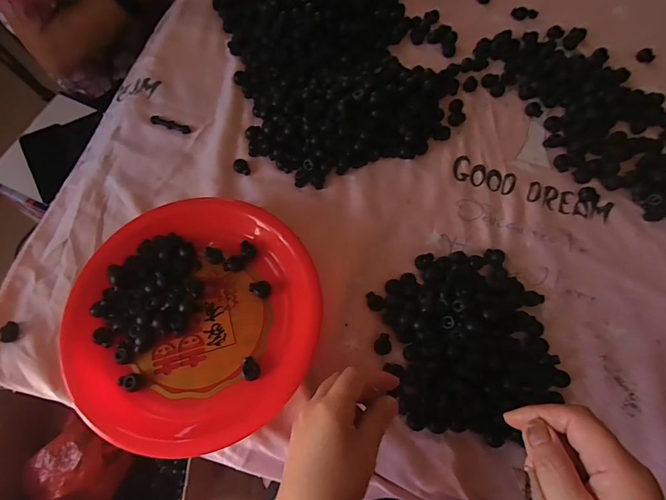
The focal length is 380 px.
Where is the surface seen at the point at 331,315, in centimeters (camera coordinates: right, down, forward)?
(-0.4, 7.4, 41.9)

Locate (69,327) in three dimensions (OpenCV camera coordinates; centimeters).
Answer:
(-26.9, 7.9, 35.2)

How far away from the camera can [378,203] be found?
472 millimetres

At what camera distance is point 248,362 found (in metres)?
0.351

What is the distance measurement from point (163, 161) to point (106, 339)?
231 millimetres

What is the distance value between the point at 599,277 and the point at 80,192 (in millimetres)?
625

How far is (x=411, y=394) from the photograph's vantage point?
385 mm

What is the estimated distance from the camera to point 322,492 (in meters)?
0.252

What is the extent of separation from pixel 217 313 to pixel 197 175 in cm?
18.9

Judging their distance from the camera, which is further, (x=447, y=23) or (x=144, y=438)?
(x=447, y=23)

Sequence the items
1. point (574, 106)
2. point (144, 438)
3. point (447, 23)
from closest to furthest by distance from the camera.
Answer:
point (144, 438) < point (574, 106) < point (447, 23)

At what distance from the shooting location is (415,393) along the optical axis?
15.19 inches

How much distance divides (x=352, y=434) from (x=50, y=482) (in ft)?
2.192

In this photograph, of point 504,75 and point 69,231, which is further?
point 504,75

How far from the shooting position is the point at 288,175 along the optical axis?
0.476 m

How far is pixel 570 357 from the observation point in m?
0.426

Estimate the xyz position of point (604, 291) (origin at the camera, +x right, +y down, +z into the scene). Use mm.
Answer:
(302, 49, 453)

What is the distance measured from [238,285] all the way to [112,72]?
1.741ft

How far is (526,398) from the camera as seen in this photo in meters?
0.384

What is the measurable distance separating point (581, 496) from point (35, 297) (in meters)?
0.508

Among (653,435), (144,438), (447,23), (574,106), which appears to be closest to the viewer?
(144,438)

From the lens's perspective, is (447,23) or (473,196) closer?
(473,196)

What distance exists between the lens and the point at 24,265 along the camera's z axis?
0.391 m
